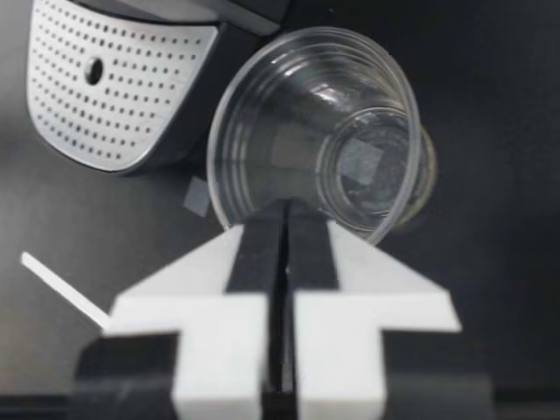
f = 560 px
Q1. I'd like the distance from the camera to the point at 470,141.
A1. About 24.1 centimetres

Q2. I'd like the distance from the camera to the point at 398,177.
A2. About 25.7 centimetres

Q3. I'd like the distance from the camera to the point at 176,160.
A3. About 34.0 centimetres

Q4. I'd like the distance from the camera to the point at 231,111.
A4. About 23.0 centimetres

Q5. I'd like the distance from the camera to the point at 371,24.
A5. About 27.3 centimetres

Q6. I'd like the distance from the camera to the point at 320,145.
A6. About 27.2 centimetres

